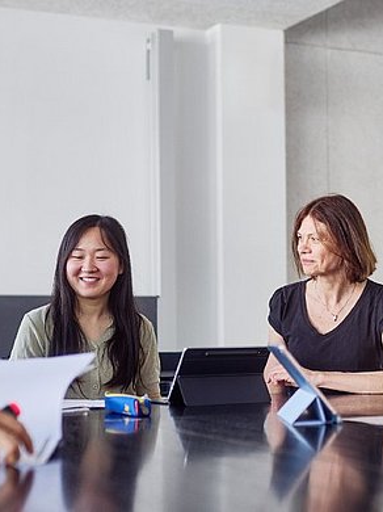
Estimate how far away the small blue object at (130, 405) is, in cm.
203.5
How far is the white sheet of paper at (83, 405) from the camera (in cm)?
226.0
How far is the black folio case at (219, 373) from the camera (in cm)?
233.0
